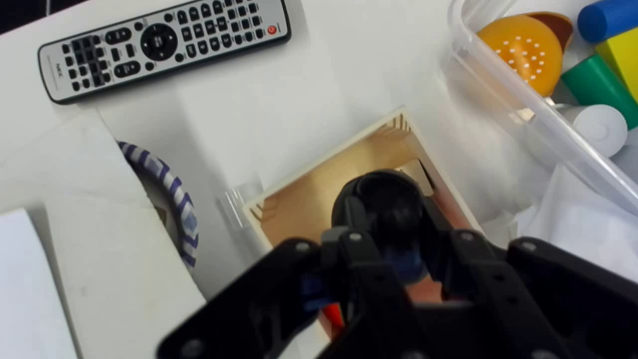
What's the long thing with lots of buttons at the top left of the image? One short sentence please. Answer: It's a silver and black remote control.
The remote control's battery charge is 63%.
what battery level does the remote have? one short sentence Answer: The remote's battery is at 63%.
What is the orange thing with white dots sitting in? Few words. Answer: a clear plastic bin
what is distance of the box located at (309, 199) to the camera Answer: roughly 28.7 cm
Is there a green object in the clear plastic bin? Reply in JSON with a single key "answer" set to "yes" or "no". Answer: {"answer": "yes"}
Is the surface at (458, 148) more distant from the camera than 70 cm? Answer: no
